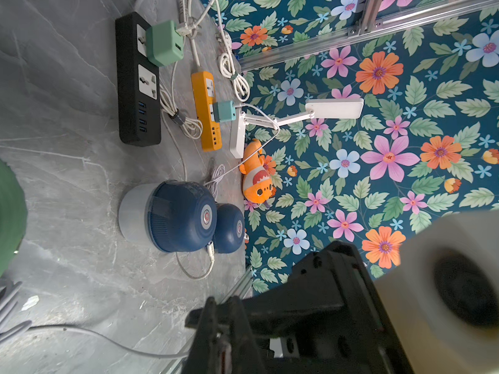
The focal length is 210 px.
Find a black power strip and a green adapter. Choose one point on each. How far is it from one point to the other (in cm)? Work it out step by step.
Black power strip: pixel (136, 81), depth ≈ 27.2 cm
Green adapter: pixel (162, 41), depth ≈ 27.5 cm
Offset across the image ≈ 6.0 cm
Depth offset = 27.5 - 27.2 = 0.3 cm
Total distance = √(offset across the image² + depth offset²) = √(6.0² + 0.3²) = 6.0 cm
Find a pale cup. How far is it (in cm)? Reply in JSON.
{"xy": [132, 213], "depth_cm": 26.1}
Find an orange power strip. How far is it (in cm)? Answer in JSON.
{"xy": [206, 109], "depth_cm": 46.0}
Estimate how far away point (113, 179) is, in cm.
27.2
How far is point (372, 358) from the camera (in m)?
0.082
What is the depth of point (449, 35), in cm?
58.5
